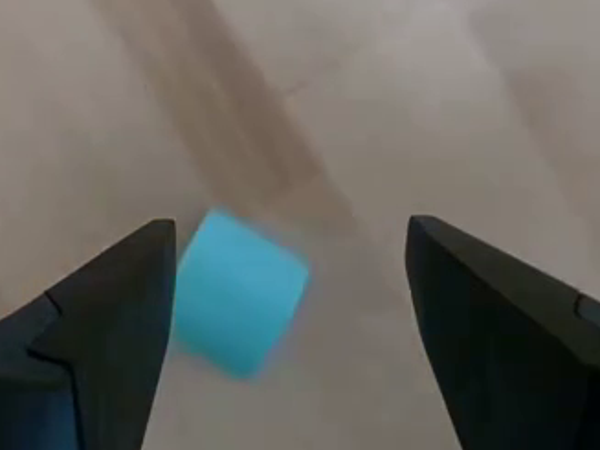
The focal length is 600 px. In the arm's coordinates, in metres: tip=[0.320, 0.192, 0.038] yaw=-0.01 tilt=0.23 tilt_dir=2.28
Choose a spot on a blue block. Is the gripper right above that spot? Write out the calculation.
Blue block: at (241, 276)
Where the gripper would land: (304, 182)
Error right in the image ≈ -0.014 m
Error up in the image ≈ -0.020 m
Image right, in the arm's axes = (cos(yaw), sin(yaw)) = (cos(-0.01), sin(-0.01)) = (1.000, -0.010)
Image up, in the arm's axes = (-sin(yaw), cos(yaw)) = (0.010, 1.000)
Move = error right · image right + error up · image up = -0.014 · (1.000, -0.010) + (-0.020) · (0.010, 1.000) = (-0.014, -0.020) m
Goal = tip + move = (0.320, 0.192) + (-0.014, -0.020) = (0.306, 0.172) m
Length of the move = √((-0.014)² + (-0.020)²) = 0.024 m
Lined up (within 0.02 m)? 0.024 ≥ 0.02, so no
